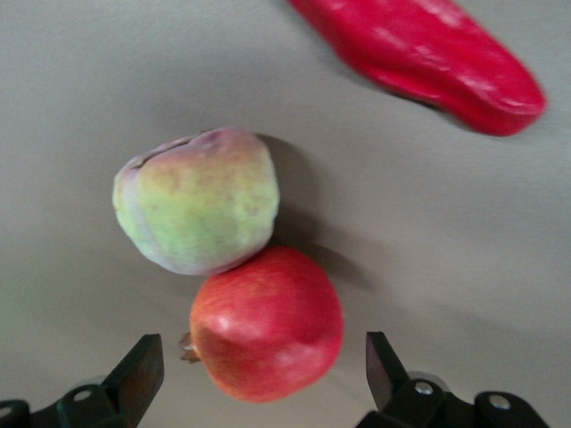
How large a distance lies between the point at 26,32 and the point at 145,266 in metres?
0.166

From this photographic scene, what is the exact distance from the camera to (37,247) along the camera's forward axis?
277 mm

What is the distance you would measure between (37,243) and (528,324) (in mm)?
347

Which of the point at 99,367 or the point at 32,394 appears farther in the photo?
the point at 32,394

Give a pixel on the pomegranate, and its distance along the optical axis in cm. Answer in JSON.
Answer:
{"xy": [266, 323], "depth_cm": 15.4}

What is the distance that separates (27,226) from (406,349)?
11.66 inches

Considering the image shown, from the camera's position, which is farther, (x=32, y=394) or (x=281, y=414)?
(x=32, y=394)

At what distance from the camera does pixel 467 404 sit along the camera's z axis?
0.340 ft

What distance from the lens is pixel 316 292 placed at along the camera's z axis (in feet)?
0.545

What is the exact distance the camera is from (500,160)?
164 mm

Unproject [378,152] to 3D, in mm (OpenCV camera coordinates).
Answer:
(47, -32, 179)

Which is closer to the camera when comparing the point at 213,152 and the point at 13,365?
the point at 213,152

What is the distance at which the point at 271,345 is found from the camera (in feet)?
0.501

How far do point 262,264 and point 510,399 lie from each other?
10.8cm

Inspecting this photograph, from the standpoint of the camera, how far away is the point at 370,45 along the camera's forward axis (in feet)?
0.448

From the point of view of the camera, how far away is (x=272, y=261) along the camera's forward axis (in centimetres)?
17.2

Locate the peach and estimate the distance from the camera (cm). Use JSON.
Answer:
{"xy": [196, 198], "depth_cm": 14.0}

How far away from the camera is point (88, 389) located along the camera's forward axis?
108mm

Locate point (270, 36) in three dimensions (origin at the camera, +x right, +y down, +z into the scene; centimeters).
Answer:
(-0.9, -9.1, 17.5)
